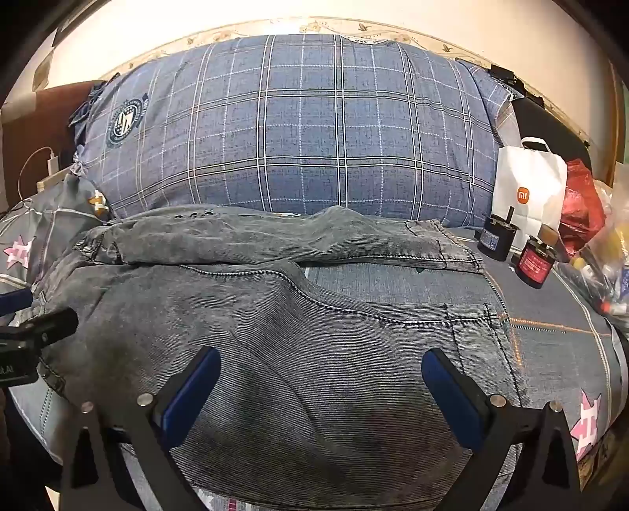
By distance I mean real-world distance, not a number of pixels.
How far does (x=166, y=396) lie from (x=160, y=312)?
0.457 feet

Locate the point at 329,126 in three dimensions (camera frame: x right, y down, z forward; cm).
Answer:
(2.4, -29.4, 41.0)

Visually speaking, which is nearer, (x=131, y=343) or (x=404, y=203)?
(x=131, y=343)

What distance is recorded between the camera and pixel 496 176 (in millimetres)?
395

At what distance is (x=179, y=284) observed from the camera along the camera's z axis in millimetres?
213

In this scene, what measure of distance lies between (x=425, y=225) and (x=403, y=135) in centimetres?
20.0

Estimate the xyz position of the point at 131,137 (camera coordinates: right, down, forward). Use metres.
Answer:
(-0.469, -0.349, 0.395)

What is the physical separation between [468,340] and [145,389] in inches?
10.44

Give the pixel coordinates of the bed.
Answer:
(550,315)

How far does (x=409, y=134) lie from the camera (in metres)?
0.406

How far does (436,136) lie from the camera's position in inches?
15.90

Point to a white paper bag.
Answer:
(527,193)

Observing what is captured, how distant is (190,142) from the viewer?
41.3cm

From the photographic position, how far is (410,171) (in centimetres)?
42.8

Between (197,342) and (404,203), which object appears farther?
(404,203)

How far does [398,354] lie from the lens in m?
0.176

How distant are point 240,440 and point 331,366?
0.083 m

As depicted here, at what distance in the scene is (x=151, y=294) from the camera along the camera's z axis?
7.91 inches

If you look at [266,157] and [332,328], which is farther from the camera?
[266,157]
